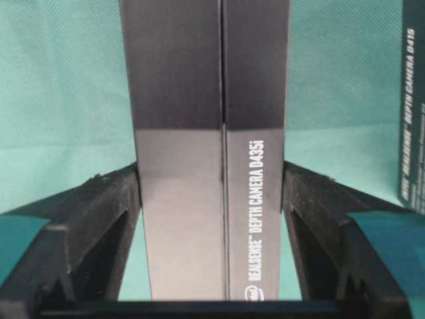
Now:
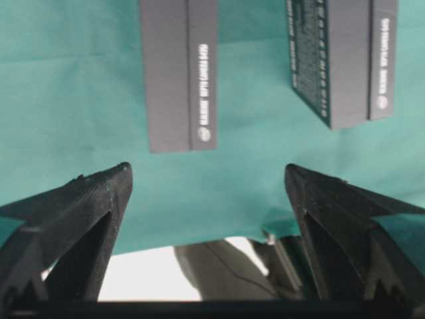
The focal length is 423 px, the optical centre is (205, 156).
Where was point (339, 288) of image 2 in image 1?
on the gripper
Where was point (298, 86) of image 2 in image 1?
[411, 199]
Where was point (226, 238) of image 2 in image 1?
out of view
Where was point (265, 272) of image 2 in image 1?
out of view
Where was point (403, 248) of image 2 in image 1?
on the gripper
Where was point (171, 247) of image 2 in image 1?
out of view
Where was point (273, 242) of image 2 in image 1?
out of view
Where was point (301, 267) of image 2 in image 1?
out of view
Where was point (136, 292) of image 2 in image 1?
out of view
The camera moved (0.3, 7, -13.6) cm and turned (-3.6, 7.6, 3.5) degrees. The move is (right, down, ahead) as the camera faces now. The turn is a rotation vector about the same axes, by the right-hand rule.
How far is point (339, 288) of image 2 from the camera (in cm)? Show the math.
In image 1: it moves with the camera, so can't triangulate
Depth ≈ 12.4 cm
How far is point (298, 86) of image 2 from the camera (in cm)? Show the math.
In image 1: (411, 199)
Lens distortion: small
Corrected for the turn = (411, 199) rotated by (3.6, -7.6, -3.5) degrees = (346, 160)
Shift in y = 160 − 86 = 74 px
Pixels from centre = 160 − 156 = 4 px
Depth = (focal length × move down − pixels from centre × move ahead) ÷ shift = (423 × 7 − 4 × (-13.6)) ÷ 74 = (2961 − (-54.4)) ÷ 74 = 3015.4 ÷ 74 = 40.7 cm
